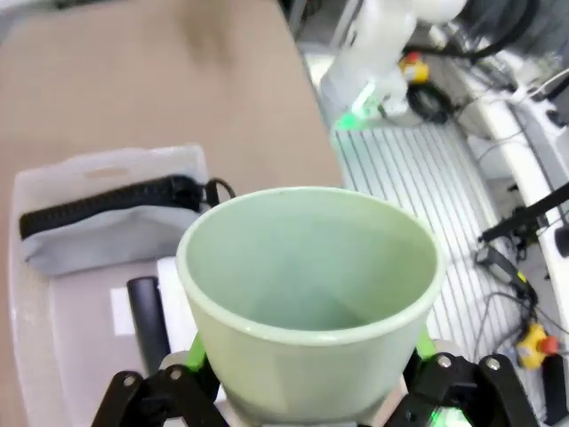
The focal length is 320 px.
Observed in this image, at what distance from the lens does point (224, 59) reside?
506mm

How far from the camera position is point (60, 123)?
382 mm

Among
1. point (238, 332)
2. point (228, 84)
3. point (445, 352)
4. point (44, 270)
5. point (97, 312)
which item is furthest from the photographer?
point (228, 84)

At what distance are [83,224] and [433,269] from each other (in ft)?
0.918

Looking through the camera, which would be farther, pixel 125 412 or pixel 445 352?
pixel 445 352

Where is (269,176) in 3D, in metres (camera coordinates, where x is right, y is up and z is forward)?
(-0.029, 0.071, 0.427)

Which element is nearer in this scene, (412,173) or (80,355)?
(80,355)

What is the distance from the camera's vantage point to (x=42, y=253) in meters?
0.244

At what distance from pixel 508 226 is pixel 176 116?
1.861 ft

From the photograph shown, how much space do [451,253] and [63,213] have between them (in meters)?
0.605

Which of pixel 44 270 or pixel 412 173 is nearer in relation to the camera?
pixel 44 270

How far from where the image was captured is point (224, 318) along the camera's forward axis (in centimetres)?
6.8

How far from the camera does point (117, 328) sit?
0.308m

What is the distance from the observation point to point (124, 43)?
476mm

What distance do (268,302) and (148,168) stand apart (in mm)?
257

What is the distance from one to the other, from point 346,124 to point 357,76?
12.0 cm

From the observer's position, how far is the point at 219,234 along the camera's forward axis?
0.105 m

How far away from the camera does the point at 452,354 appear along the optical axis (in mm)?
95

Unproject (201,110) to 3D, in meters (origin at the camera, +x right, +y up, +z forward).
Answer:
(-0.134, 0.177, 0.446)

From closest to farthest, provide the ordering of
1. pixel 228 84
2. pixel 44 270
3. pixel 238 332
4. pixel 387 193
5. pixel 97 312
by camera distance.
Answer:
pixel 238 332 < pixel 44 270 < pixel 97 312 < pixel 228 84 < pixel 387 193

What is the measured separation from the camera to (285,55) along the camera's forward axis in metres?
0.542

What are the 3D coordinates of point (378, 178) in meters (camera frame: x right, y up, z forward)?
(0.173, 0.101, 0.615)

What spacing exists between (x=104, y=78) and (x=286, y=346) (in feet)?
1.821
